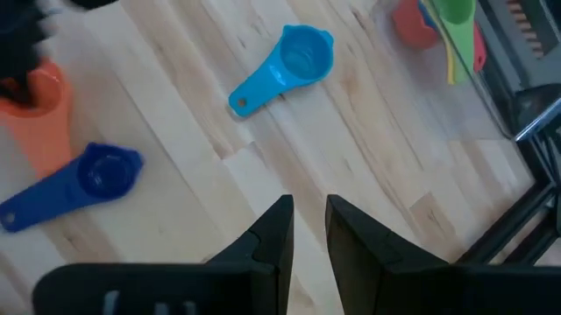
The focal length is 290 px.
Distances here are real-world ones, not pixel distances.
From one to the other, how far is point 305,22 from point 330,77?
7.6 centimetres

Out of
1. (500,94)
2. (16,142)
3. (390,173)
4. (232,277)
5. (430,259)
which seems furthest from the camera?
(500,94)

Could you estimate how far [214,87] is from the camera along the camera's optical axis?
1.055ft

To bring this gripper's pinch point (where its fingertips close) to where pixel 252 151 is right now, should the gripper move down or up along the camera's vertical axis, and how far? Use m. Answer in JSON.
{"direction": "up", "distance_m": 0.025}

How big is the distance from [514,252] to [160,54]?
55.0 cm

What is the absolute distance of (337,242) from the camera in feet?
0.28

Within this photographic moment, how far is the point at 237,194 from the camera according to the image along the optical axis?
321 millimetres

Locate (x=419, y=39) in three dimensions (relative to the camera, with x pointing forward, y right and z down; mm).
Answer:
(367, 177, -153)

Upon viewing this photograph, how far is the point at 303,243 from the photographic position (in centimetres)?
33.9

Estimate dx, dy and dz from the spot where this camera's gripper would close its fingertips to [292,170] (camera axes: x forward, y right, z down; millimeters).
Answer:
(232, 0, -3)

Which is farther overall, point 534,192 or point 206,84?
point 534,192

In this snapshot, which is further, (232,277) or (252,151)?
(252,151)

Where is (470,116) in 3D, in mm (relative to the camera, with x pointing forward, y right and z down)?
(348, 230, -50)

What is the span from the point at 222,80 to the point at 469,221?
1.294ft

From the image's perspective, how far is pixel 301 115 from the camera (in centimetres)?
34.9

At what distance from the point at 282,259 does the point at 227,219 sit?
0.867ft

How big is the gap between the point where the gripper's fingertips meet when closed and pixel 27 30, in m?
0.15

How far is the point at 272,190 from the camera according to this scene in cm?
33.2

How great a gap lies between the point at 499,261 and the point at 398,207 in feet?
0.60

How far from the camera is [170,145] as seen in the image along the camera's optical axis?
30.4 cm

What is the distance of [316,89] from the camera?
0.36 metres

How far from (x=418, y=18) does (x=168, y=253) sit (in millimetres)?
395

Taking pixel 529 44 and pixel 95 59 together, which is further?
pixel 529 44

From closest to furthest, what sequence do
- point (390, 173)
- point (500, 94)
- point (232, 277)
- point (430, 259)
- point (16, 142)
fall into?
point (232, 277) < point (430, 259) < point (16, 142) < point (390, 173) < point (500, 94)

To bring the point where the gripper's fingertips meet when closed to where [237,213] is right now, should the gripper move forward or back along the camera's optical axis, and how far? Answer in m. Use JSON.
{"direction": "forward", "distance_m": 0.210}

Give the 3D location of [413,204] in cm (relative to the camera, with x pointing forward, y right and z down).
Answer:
(38.6, 17.6, 6.4)

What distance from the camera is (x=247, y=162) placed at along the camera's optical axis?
32.6 cm
